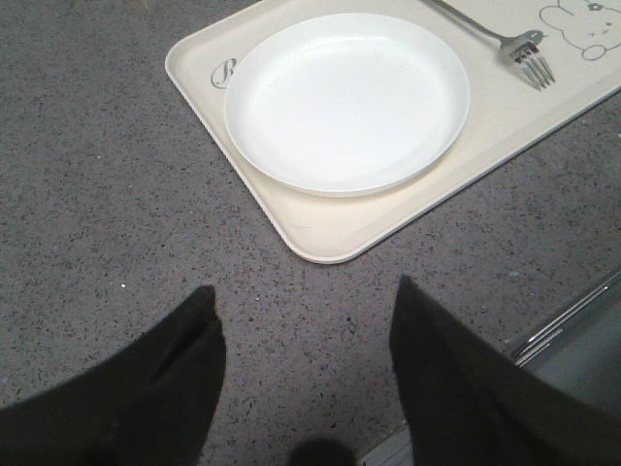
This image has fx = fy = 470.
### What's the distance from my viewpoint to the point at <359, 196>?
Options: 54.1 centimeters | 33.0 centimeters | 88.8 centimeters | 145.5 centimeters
33.0 centimeters

